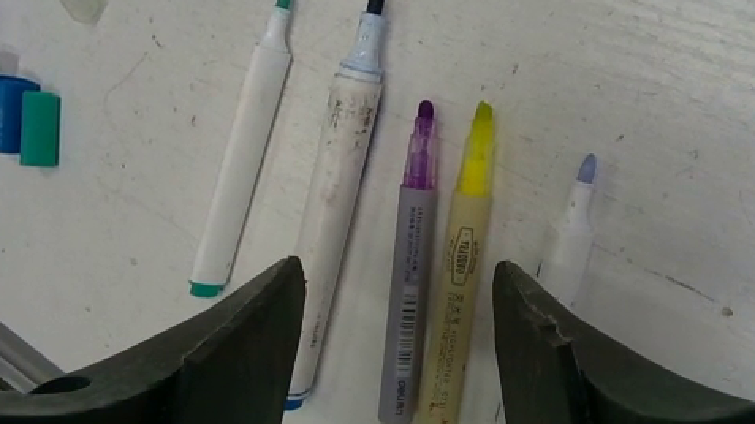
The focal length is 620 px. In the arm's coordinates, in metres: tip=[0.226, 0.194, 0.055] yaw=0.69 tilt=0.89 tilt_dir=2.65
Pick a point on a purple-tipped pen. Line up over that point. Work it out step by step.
Purple-tipped pen: pixel (420, 165)
Spot straight below the gripper: (449, 256)
Error right in the picture ≈ -0.010 m
Error up in the picture ≈ 0.025 m
Picture right, in the arm's axes = (cos(yaw), sin(yaw)) = (cos(0.69), sin(0.69)) = (0.771, 0.637)
Picture up, in the arm's axes = (-sin(yaw), cos(yaw)) = (-0.637, 0.771)
Move = error right × picture right + error up × picture up = -0.010 × (0.771, 0.637) + 0.025 × (-0.637, 0.771) = (-0.024, 0.013) m
Target = tip + move = (0.226, 0.194) + (-0.024, 0.013) = (0.202, 0.207) m
Length of the move = √((-0.024)² + 0.013²) = 0.027 m
Lined up before the move (within 0.02 m)? 0.027 ≥ 0.02, so no
